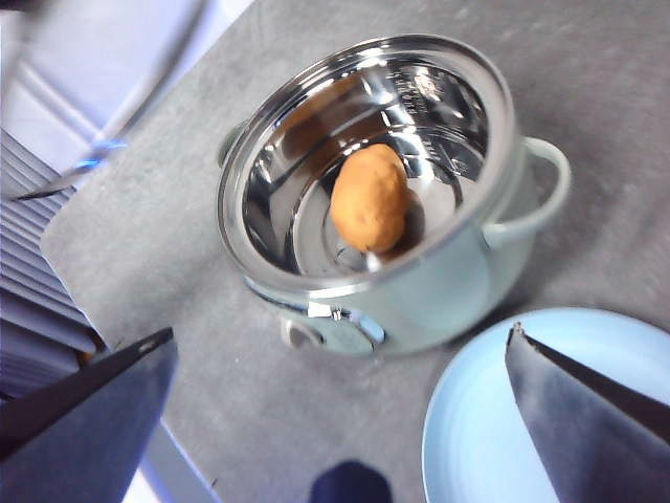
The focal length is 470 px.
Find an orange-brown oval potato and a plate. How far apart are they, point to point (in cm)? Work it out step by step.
Orange-brown oval potato: pixel (371, 194), depth ≈ 36.6 cm
Plate: pixel (479, 455), depth ≈ 33.6 cm
Gap in the image plane ≈ 20.3 cm
Depth gap = 36.6 − 33.6 = 3.0 cm
Distance = √(gap in the image plane² + depth gap²) = √(20.3² + 3.0²) = 20.5 cm
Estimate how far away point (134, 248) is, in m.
0.62
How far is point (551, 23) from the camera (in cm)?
51.9
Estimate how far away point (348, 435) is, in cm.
38.8
